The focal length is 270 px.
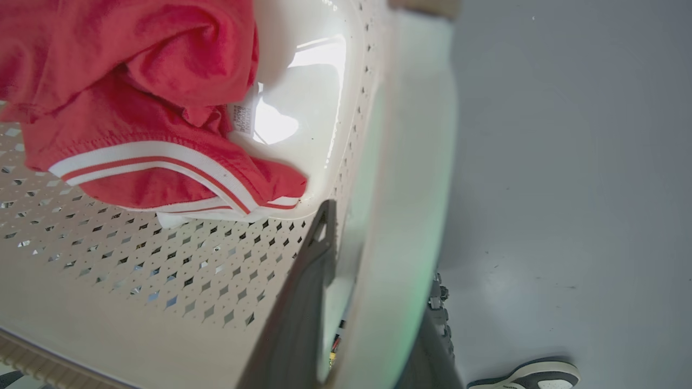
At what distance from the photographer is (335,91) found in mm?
209

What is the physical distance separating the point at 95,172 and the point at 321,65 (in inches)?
6.65

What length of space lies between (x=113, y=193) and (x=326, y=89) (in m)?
0.167

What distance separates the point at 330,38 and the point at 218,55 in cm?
7.8

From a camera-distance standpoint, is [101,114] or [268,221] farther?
[268,221]

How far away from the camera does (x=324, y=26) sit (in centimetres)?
18.8

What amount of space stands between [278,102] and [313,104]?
2.9 cm

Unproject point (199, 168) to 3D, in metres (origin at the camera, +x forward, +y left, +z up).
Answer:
(0.193, 0.105, 0.017)

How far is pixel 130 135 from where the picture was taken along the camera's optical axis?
16.8cm

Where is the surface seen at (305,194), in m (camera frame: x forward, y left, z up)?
(0.246, 0.036, -0.001)

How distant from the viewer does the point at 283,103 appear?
21.8 centimetres

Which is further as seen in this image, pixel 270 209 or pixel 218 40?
pixel 270 209

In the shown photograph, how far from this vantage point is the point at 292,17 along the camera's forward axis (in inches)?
7.31

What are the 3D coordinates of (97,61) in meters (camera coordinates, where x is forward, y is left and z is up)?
(0.147, 0.142, 0.076)

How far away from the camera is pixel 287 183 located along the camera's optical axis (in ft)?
0.758

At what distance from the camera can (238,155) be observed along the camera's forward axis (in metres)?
0.207

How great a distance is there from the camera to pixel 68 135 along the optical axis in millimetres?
155

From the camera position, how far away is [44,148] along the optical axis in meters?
0.155

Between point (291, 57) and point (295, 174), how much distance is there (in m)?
0.093

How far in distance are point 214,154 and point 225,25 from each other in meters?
0.085
